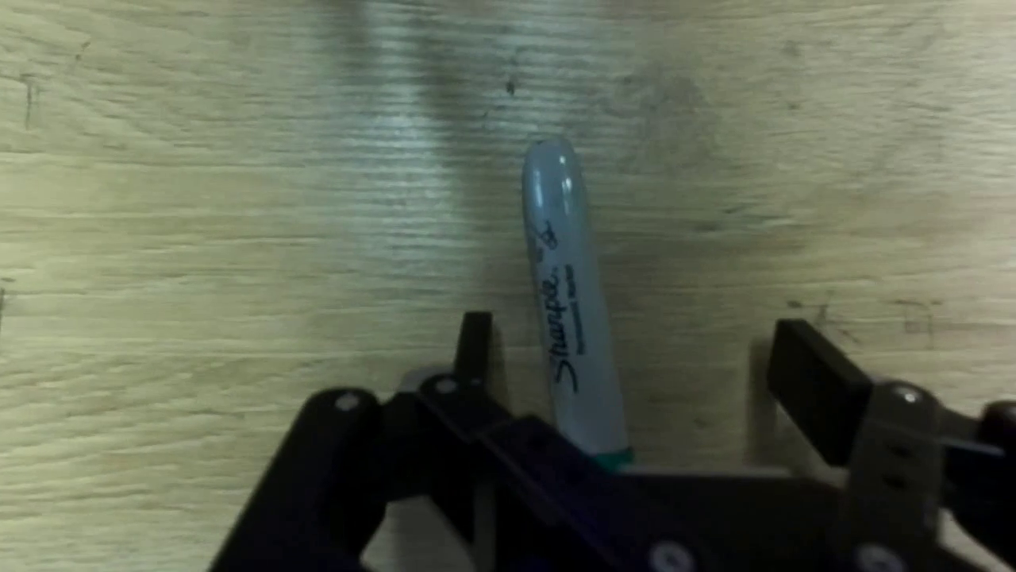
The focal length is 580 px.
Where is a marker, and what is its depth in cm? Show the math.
Location: (567, 295)
Edge pixels: (542, 310), (605, 300)
Size in pixels = √((605 - 542)² + (310 - 300)²) = 64 px
Real size ≈ 1.8 cm
Distance = focal length · real size / size in pixels = 580 · 1.8 / 64 = 16.3 cm
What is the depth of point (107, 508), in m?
0.171
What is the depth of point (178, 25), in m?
0.177
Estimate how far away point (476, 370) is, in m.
0.127
